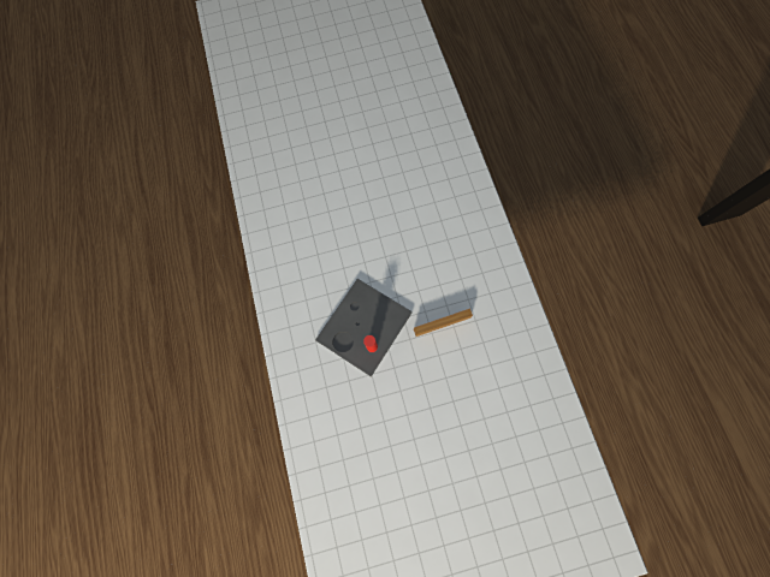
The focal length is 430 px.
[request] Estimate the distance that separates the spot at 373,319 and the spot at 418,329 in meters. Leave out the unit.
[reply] 0.087
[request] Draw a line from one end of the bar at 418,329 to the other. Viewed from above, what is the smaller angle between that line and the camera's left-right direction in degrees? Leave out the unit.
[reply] 19
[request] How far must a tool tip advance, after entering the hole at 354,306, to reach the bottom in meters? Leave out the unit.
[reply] 0.004
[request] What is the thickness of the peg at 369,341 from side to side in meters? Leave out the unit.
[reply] 0.020
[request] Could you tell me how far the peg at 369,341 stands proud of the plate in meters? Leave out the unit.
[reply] 0.066
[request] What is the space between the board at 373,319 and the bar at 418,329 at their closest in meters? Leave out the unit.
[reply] 0.019
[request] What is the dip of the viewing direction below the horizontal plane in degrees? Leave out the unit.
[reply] 73
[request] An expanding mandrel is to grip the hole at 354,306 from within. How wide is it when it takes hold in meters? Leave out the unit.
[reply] 0.017
